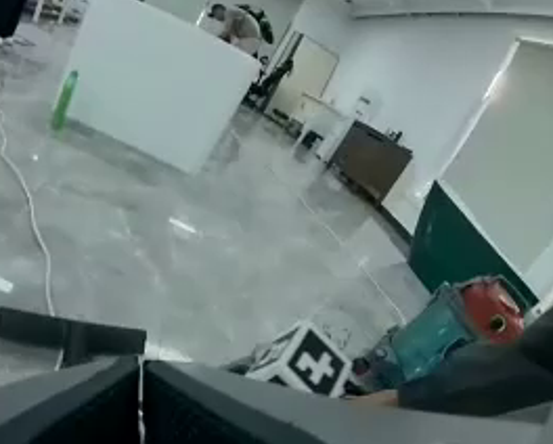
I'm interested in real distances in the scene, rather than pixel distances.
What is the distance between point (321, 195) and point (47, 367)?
2.458 m

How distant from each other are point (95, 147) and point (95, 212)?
0.434 meters

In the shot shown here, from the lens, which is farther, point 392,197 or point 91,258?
point 392,197

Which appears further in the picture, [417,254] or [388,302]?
[417,254]

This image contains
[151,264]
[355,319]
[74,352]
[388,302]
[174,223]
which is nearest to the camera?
[74,352]

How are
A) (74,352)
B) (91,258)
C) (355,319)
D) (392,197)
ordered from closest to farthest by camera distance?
1. (74,352)
2. (91,258)
3. (355,319)
4. (392,197)

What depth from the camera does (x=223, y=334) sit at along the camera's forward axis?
2.327 feet

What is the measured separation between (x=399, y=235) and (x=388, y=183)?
685 mm

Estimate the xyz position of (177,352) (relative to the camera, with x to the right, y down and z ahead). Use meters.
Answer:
(-0.177, 0.259, 0.575)

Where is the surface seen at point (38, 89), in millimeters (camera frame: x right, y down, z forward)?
(-1096, -677, 1154)

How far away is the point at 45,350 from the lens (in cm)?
38.2

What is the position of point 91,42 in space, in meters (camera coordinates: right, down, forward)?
(-0.658, -0.717, 0.970)

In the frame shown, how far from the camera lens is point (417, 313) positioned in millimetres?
1818

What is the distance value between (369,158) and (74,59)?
11.317 ft

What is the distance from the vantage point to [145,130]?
122.0 cm

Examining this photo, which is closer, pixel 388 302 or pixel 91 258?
pixel 91 258

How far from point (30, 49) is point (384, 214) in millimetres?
3900

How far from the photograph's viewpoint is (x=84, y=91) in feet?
3.461

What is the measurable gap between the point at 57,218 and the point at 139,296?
279 mm

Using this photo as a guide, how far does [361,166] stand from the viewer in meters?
3.966

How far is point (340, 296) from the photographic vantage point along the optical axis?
1312 mm

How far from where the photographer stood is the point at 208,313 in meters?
0.733

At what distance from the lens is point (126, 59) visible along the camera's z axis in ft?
3.437
